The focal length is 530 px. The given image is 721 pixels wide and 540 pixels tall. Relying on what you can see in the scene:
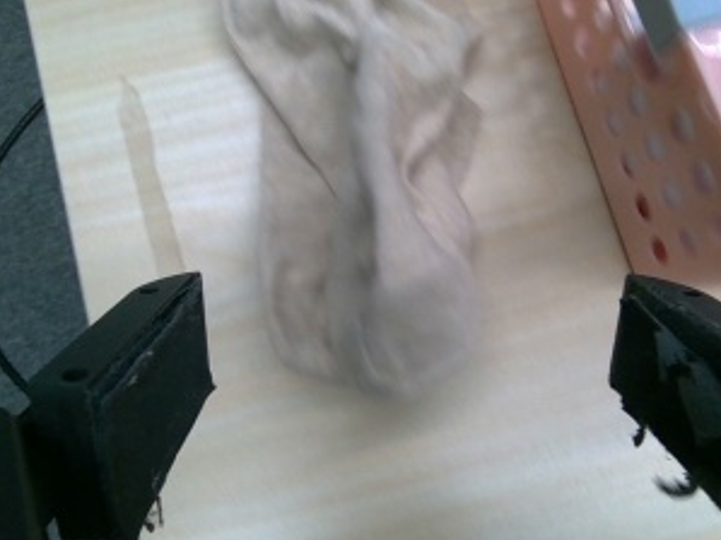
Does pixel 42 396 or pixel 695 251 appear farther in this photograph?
pixel 695 251

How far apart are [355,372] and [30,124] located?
2.962 feet

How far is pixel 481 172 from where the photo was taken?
195mm

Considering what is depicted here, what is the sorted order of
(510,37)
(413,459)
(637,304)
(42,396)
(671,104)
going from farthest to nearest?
(510,37) > (413,459) > (671,104) > (637,304) > (42,396)

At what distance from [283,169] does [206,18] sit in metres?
0.068

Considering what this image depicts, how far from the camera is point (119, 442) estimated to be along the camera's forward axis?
0.223ft

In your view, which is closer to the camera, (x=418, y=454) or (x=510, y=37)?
(x=418, y=454)

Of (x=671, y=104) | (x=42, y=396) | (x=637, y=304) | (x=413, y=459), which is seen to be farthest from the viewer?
(x=413, y=459)

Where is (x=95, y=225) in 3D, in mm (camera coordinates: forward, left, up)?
(190, 96, 16)

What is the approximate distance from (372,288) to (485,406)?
0.058 m

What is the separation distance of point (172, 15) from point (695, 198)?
192 mm

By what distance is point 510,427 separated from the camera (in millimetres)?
182

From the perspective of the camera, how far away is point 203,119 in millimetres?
197

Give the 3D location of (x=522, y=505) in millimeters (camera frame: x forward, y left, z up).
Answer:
(179, -56, -81)

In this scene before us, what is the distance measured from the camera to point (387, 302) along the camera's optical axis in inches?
7.40

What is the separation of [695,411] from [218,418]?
14.8 centimetres

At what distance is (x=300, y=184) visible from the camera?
7.62 inches

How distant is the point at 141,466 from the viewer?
0.241 ft

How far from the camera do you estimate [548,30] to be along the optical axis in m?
0.198

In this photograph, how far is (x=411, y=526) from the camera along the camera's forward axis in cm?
17.7

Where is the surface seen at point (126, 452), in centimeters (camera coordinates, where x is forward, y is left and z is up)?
(7.0, 3.1, -2.4)

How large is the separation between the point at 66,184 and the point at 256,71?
0.268 feet
